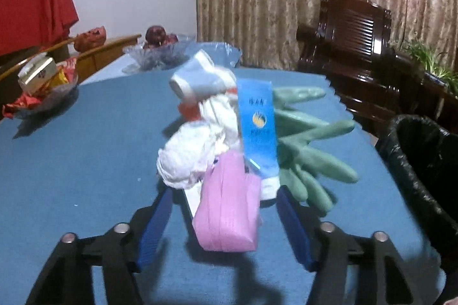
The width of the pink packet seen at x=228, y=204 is 46 mm.
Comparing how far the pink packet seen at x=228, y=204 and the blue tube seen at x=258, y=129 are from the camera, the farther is the blue tube.
